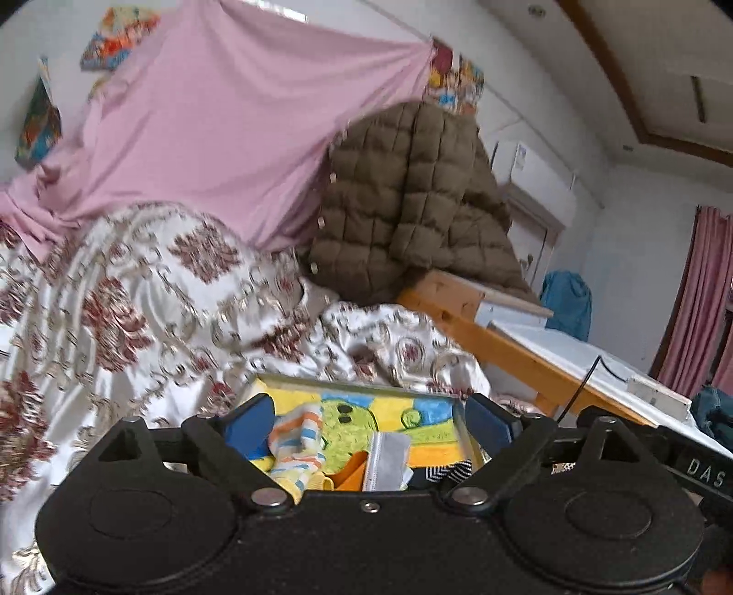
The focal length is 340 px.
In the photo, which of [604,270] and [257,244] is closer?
[257,244]

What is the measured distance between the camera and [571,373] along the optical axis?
0.550 metres

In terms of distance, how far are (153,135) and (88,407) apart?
848 mm

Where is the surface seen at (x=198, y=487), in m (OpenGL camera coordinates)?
(-0.035, -0.035, -0.056)

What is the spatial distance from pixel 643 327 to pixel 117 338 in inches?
123.68

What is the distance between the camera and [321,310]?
33.63 inches

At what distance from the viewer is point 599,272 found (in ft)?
8.222

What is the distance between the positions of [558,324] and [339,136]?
6.821 feet

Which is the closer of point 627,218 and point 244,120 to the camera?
point 244,120

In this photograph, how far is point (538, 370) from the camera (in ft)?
1.921

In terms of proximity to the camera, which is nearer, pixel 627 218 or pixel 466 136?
pixel 466 136

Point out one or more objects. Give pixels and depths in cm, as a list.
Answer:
- grey cloth (387,460): 38.7 cm
- striped sock (293,440): 39.5 cm
- colourful box (412,414): 55.3 cm
- patterned quilt (138,293): 53.2 cm
- pink sheet (220,137): 90.3 cm
- brown quilted jacket (403,197): 90.7 cm

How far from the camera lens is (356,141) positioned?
0.950 metres

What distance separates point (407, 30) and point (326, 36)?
17.18 inches

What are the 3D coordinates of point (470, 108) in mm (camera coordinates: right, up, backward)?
(494, 1033, -1433)

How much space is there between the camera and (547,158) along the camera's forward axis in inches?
74.06

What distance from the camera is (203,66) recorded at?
773 mm

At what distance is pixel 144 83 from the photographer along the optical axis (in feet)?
2.247
